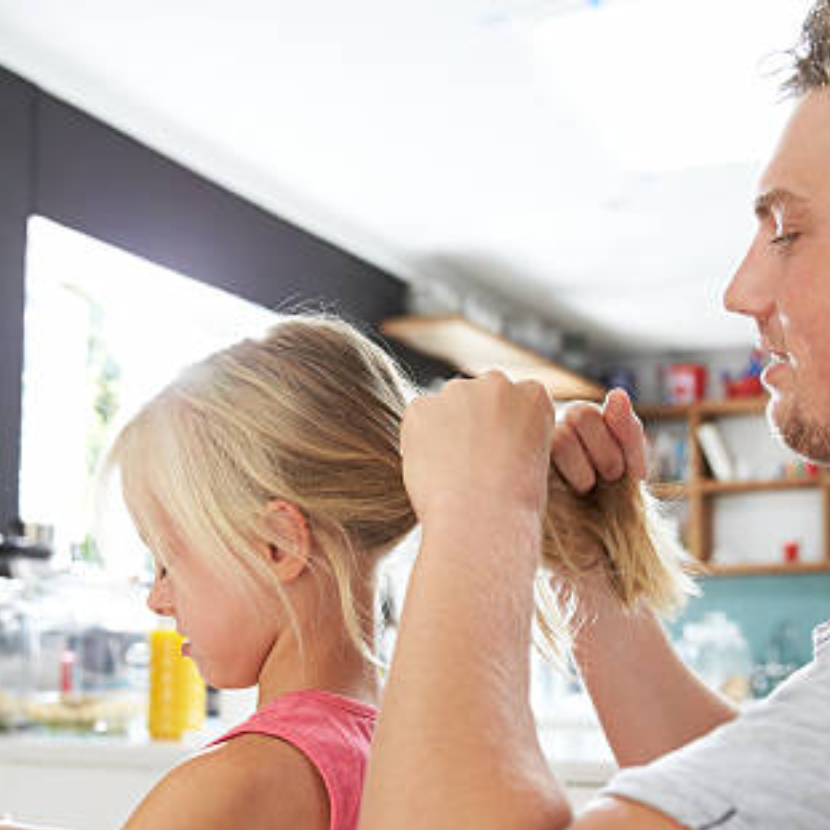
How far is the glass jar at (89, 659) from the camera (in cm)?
303.3
